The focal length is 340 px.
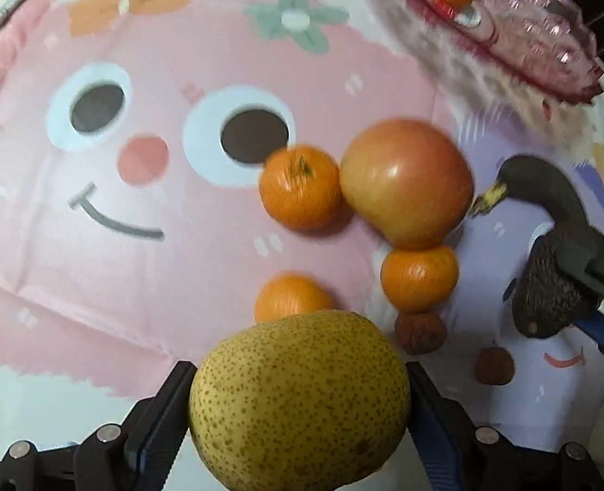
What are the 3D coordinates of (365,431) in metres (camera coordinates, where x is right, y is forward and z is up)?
(0.016, 0.074, -0.046)

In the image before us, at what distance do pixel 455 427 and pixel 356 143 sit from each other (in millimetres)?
125

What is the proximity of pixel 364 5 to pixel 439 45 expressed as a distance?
0.07 metres

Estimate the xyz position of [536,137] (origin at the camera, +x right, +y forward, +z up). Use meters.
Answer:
(0.208, 0.235, 0.103)

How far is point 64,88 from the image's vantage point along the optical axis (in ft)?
0.57

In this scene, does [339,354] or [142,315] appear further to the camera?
[142,315]

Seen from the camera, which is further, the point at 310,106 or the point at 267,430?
the point at 310,106

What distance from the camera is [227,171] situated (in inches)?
7.42

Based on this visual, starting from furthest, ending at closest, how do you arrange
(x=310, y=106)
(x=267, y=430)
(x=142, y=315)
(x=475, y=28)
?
(x=475, y=28) > (x=310, y=106) > (x=142, y=315) > (x=267, y=430)

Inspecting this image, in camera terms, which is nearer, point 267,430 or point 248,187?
point 267,430

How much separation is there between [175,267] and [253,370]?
119 mm

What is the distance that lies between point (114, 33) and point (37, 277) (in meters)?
0.18

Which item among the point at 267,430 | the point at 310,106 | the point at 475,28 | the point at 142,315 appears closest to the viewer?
the point at 267,430

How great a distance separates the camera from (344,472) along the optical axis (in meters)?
0.07

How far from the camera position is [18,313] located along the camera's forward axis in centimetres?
15.9

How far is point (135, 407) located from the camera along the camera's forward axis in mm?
78

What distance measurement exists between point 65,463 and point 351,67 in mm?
253

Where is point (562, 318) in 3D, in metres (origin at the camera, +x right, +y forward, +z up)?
(0.145, 0.141, -0.036)

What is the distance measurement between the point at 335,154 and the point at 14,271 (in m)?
0.22

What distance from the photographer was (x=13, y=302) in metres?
0.16

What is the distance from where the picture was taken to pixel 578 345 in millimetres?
229

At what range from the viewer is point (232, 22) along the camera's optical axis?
0.20 m

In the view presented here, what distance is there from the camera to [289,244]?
0.19m
